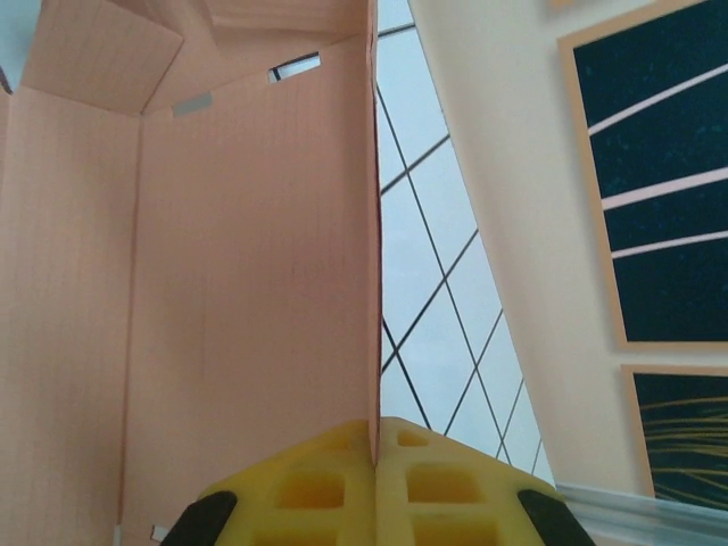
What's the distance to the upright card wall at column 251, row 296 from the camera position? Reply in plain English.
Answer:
That's 0.142 m.
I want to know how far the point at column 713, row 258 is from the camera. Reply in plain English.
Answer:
I'd estimate 0.405 m.
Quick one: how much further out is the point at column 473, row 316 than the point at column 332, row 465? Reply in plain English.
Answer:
Close to 0.364 m.
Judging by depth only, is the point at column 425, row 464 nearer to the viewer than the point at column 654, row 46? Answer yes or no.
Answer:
yes
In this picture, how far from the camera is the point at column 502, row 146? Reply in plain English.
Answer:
Looks like 0.441 m.
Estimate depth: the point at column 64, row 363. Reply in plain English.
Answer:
Its depth is about 0.149 m.
